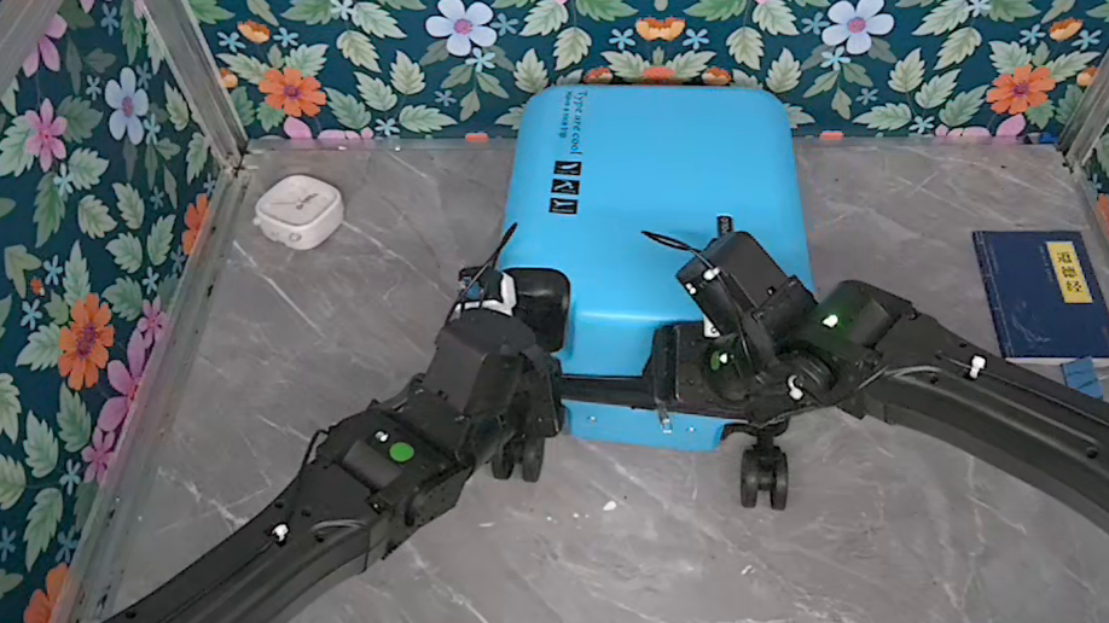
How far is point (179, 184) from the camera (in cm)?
114.6
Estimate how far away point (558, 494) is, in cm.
91.1
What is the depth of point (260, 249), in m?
1.106
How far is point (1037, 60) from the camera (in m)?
1.155
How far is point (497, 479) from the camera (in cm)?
89.7
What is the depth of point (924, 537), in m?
0.884
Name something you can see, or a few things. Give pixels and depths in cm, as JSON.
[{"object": "dark blue book", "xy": [1047, 301], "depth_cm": 105.3}, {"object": "white round device", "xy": [300, 211], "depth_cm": 110.2}]
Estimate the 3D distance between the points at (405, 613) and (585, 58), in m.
0.684
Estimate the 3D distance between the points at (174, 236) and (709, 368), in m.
0.772
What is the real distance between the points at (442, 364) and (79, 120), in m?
0.593
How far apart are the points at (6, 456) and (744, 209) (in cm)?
74.2
